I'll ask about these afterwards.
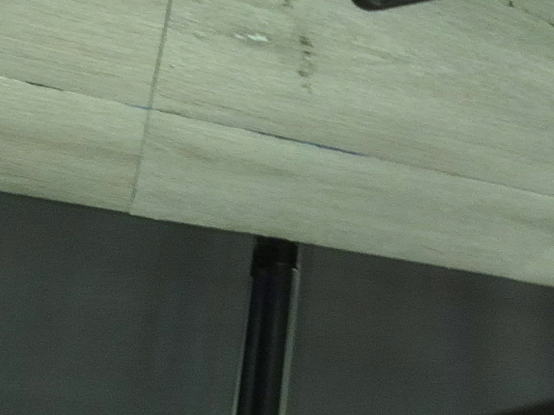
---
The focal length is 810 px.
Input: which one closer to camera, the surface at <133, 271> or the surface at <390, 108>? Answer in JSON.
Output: {"answer": "surface at <390, 108>"}
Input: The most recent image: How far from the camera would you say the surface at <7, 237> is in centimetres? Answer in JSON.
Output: {"answer_cm": 69.0}
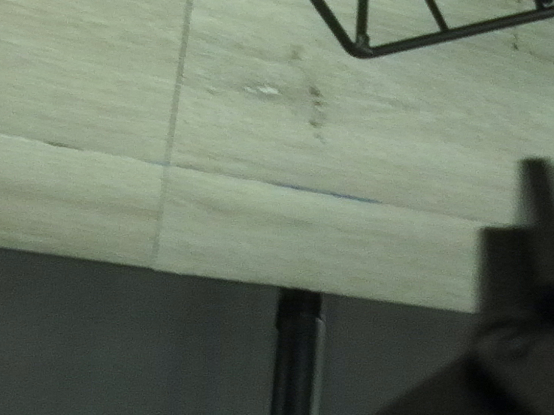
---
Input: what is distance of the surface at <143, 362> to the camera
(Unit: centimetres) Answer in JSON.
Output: {"answer_cm": 69.7}
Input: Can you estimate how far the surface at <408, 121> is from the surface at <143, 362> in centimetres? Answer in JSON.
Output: {"answer_cm": 36.9}
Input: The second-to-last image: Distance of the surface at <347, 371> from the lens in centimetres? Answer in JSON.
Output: {"answer_cm": 71.4}
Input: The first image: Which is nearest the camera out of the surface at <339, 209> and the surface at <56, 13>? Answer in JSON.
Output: {"answer": "surface at <56, 13>"}
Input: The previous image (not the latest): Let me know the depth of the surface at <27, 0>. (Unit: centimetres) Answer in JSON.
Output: {"answer_cm": 40.4}
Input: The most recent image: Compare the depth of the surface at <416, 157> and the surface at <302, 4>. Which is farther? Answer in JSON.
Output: {"answer": "surface at <416, 157>"}
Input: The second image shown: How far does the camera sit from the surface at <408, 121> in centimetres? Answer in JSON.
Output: {"answer_cm": 41.9}
